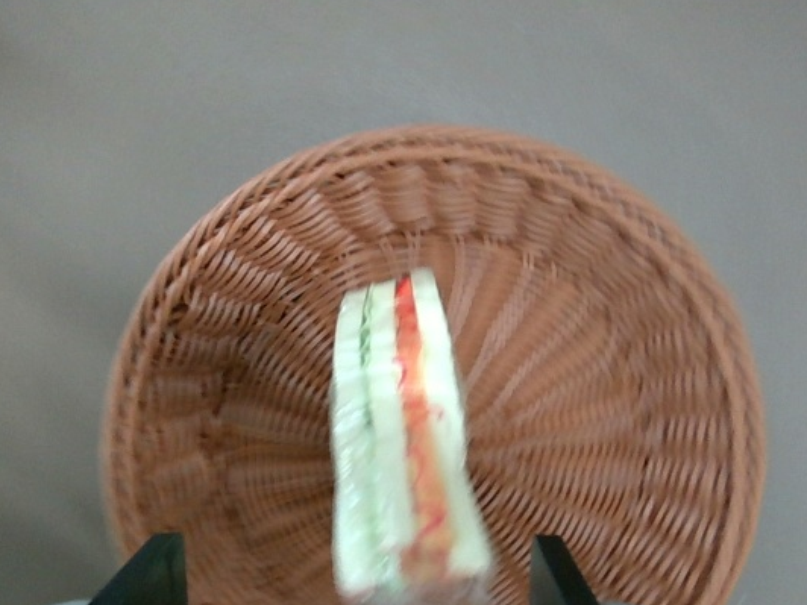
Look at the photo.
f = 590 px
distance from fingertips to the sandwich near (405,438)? I estimate 5.3 cm.
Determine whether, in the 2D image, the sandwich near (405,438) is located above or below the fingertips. In the 2D image, the sandwich near (405,438) is above the fingertips.
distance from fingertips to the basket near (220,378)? I estimate 16.2 cm.
